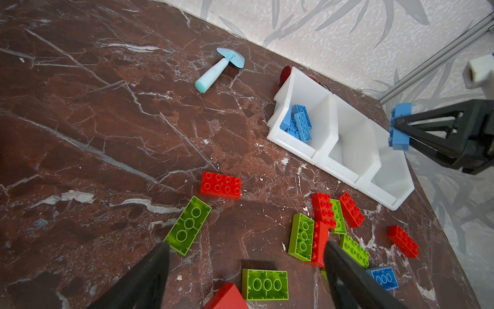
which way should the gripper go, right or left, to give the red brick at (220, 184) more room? right
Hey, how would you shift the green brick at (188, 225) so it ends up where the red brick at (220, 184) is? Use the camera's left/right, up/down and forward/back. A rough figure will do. 1 inch right; 2 inches up; 2 inches forward
